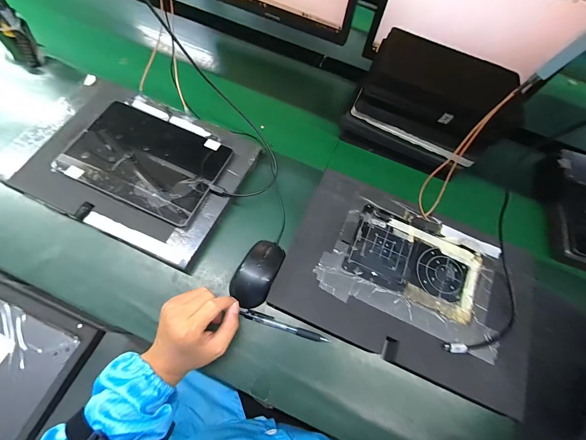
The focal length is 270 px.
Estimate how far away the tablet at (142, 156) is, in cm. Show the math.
Edge pixels: (78, 137), (205, 196)
True size ≈ 24.5 cm
Size in the image = √((205 - 78)² + (196 - 137)²) = 140 px
Distance from the camera = focal length · true size / size in the image = 270 · 24.5 / 140 = 47.2 cm
